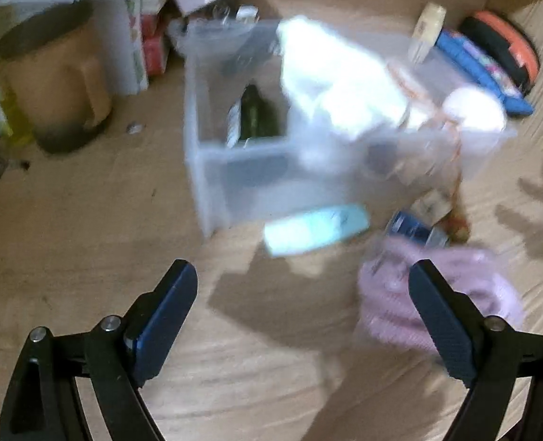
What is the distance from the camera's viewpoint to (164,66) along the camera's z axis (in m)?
0.263

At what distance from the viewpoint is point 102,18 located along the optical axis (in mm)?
178

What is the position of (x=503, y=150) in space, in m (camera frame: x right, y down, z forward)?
(0.292, -0.080, 0.275)

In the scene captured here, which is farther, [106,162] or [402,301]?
[106,162]

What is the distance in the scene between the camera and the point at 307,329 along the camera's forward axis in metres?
0.161

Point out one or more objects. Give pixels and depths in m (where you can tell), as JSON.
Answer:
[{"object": "mint green packet", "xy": [317, 229], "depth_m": 0.182}, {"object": "bag", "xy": [483, 290], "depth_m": 0.147}, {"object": "clear plastic box", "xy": [209, 181]}]

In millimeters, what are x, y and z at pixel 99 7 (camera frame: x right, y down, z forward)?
(-157, -173, 167)

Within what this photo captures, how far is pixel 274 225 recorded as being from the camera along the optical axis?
18.5cm

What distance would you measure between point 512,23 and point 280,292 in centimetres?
47.8

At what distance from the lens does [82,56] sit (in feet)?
0.473

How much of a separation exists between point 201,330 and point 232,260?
0.048 metres

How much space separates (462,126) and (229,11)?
25.4cm

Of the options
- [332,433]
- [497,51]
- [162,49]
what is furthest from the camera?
[497,51]

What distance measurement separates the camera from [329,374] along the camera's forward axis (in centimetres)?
14.7

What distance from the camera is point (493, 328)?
2.40 inches

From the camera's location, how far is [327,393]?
0.141m

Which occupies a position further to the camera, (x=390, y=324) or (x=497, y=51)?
(x=497, y=51)

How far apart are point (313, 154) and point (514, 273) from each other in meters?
0.210
